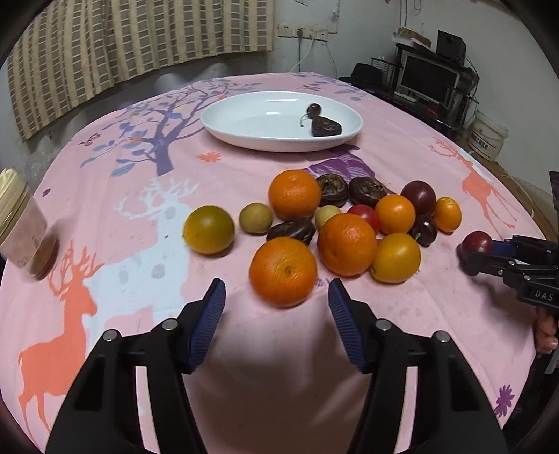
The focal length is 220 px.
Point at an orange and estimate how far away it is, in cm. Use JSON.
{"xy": [282, 271], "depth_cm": 12.1}
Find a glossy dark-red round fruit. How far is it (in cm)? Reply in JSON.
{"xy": [422, 196], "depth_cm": 17.2}
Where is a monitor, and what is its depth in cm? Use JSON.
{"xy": [426, 78], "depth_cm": 89.7}
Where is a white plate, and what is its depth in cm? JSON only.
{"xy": [259, 120], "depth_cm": 33.1}
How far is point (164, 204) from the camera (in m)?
0.201
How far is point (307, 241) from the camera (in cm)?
15.3
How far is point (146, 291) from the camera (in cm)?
13.9
